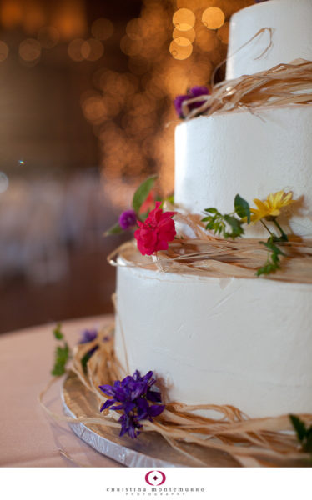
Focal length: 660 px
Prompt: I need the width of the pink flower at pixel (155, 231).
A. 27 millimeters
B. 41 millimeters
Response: B

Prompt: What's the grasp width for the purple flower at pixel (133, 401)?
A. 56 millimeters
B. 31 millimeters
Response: A

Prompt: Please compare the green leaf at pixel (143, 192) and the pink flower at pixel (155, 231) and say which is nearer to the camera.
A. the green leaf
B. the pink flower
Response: B

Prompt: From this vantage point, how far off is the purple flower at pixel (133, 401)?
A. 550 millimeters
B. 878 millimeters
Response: A

